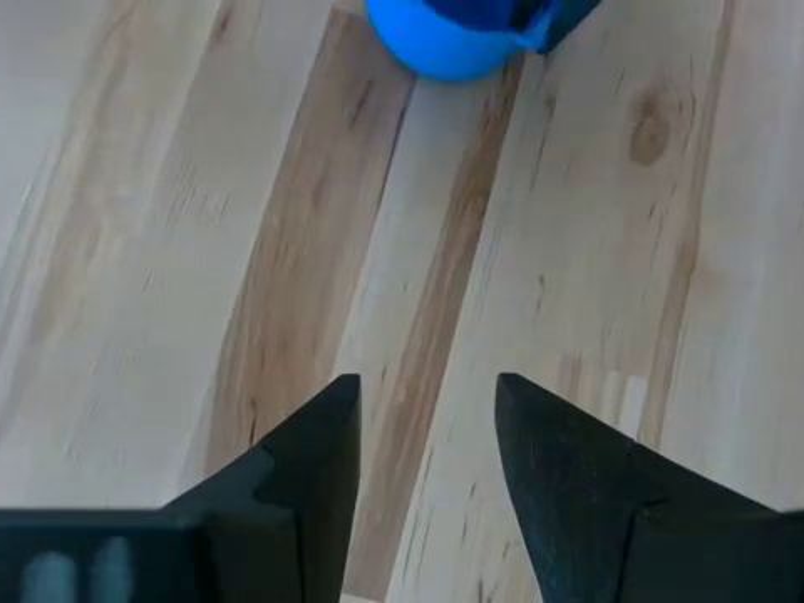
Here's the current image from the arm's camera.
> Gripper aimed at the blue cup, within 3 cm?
No
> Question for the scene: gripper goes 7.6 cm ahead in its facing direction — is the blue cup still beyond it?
Yes
